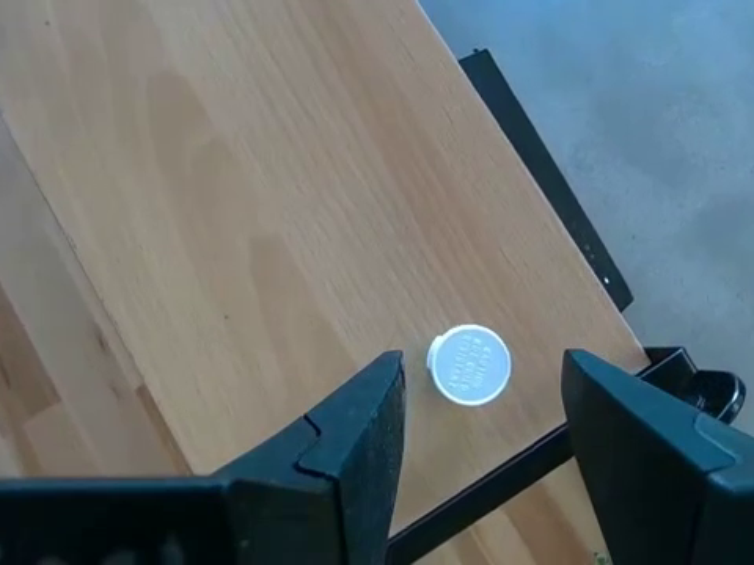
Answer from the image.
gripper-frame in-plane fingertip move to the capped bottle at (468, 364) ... 3 millimetres left / 28 millimetres down
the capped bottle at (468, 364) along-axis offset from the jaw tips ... 50 millimetres
